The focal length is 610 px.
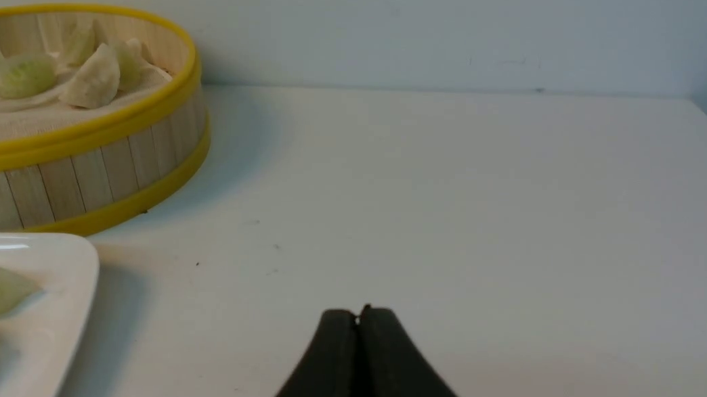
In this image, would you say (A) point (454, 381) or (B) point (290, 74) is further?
(B) point (290, 74)

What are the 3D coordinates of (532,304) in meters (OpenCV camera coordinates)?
(0.102, 0.060, 0.353)

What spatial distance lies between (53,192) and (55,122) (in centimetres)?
9.7

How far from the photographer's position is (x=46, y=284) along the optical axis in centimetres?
33.9

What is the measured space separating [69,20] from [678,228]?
517 mm

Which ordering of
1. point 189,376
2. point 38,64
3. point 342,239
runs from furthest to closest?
point 38,64
point 342,239
point 189,376

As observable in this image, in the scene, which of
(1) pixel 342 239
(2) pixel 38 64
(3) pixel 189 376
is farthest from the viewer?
(2) pixel 38 64

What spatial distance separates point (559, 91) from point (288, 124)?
260mm

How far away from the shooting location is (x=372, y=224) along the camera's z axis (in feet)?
1.353

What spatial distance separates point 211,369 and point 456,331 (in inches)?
5.11

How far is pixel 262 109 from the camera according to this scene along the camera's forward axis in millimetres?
553

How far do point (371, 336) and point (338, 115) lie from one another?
0.454 meters

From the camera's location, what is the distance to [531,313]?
34.7cm

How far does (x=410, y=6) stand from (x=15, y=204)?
13.94 inches

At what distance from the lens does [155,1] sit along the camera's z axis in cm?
54.9

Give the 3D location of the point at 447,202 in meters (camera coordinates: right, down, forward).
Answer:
(0.067, 0.003, 0.435)

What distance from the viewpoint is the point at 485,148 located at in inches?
19.71

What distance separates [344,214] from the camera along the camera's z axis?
0.421 metres

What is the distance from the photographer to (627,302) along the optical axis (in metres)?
0.356

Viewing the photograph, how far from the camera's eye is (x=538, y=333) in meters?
0.334

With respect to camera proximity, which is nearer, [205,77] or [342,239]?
[342,239]

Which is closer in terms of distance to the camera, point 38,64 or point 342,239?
point 342,239

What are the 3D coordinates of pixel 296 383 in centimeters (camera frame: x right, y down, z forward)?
(-0.8, 2.6, 8.8)
